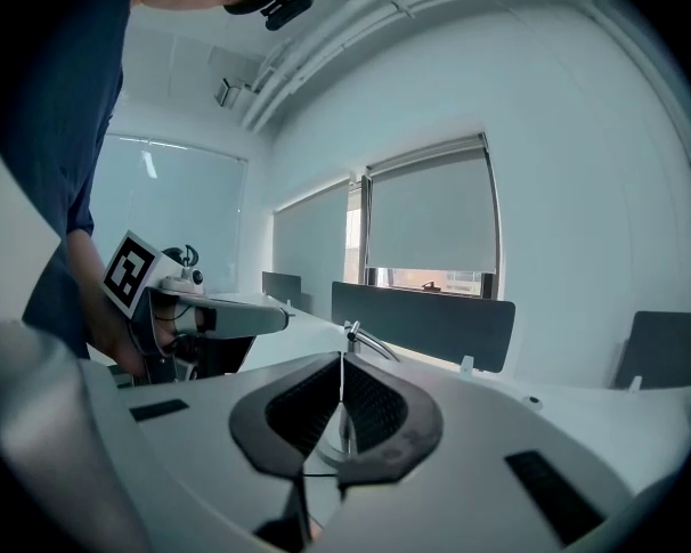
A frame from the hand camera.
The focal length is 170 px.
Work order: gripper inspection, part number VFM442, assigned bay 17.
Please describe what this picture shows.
The picture shows a wide-angle view past a gripper's dark jaws into a pale room with desks, dark partition panels and windows with blinds, while a person in dark clothing stands at the left beside a device bearing a black-and-white square marker.
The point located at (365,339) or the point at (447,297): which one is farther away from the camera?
the point at (447,297)
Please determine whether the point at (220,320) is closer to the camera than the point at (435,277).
yes
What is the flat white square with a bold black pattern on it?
It is a printed fiducial marker.
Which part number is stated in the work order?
Part number VFM442.
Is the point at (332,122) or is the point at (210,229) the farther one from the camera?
the point at (210,229)
